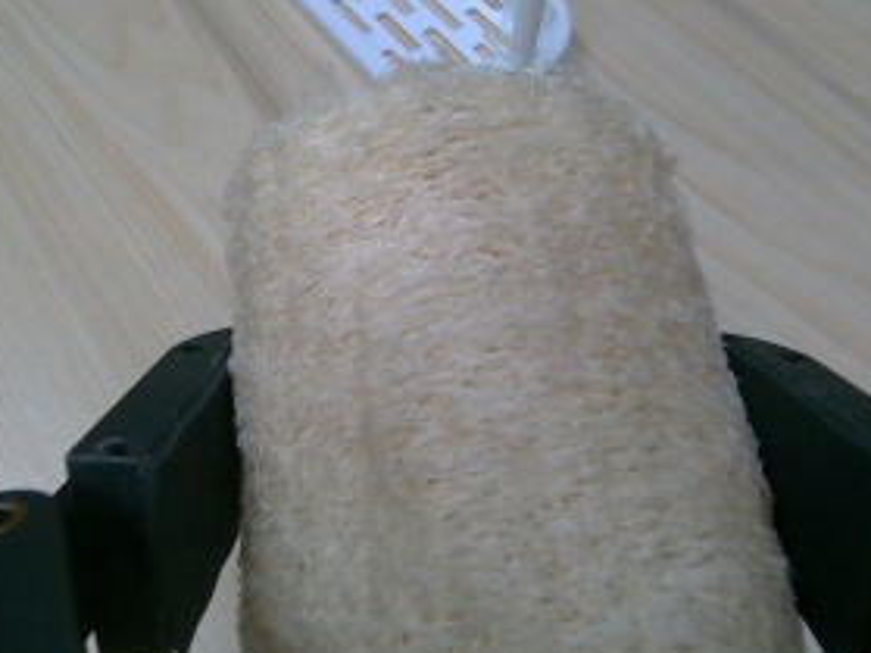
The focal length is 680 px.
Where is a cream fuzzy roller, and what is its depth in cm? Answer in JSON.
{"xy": [510, 542], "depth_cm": 6.2}
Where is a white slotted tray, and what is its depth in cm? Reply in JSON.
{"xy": [404, 1], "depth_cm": 23.9}
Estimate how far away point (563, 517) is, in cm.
6.2
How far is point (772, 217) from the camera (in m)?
0.202
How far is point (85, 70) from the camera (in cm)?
22.5
